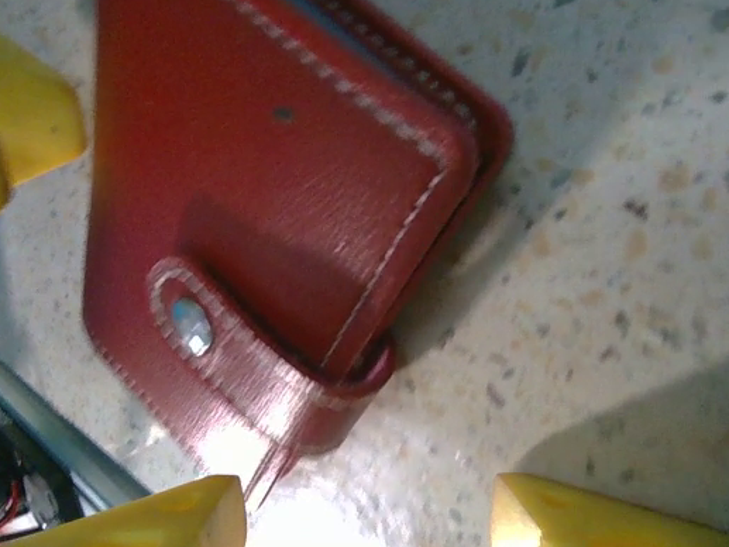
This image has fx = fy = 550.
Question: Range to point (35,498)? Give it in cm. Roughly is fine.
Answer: approx. 34 cm

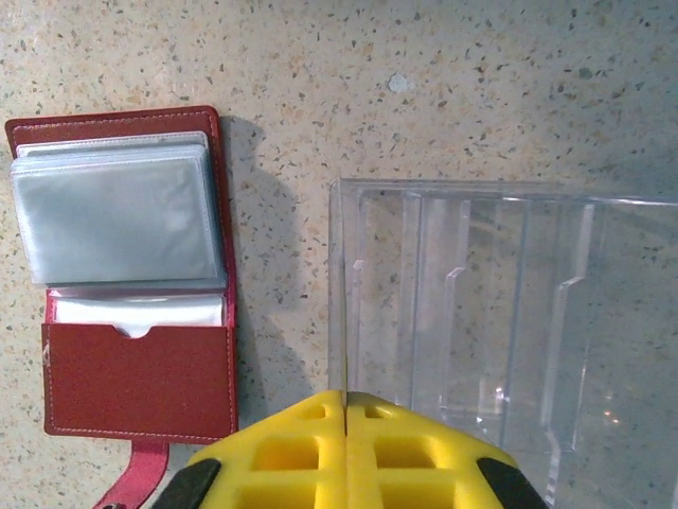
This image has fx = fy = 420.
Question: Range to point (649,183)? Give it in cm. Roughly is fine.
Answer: approx. 16 cm

